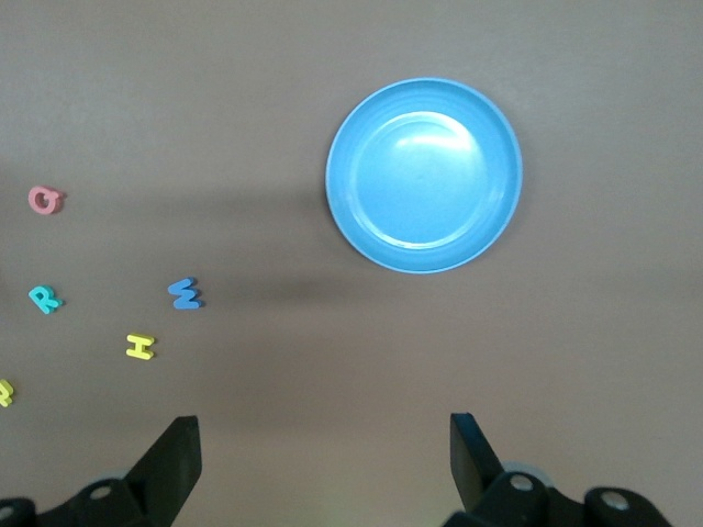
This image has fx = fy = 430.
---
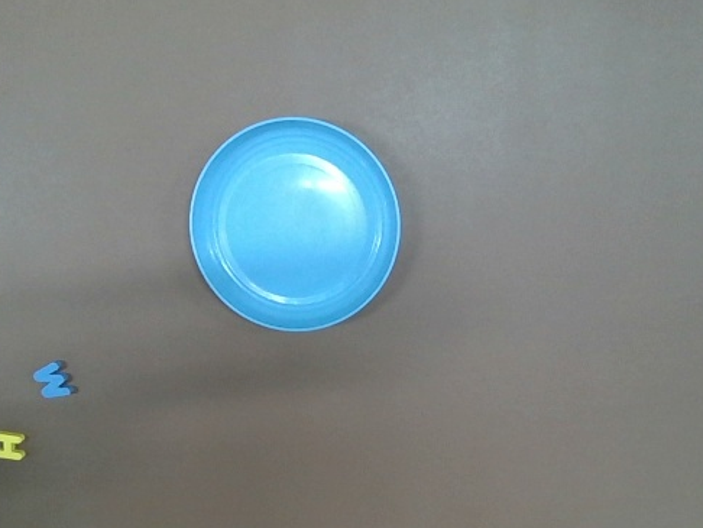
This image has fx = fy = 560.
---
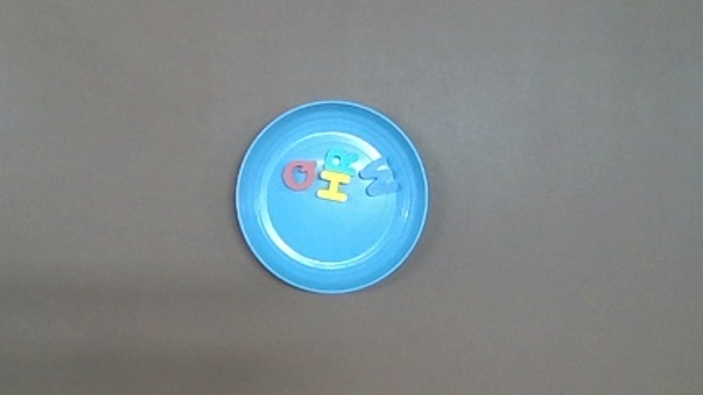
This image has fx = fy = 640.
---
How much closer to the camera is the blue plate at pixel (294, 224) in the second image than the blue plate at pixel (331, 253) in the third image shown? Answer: 13.6 cm
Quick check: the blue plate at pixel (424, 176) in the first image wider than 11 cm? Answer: yes
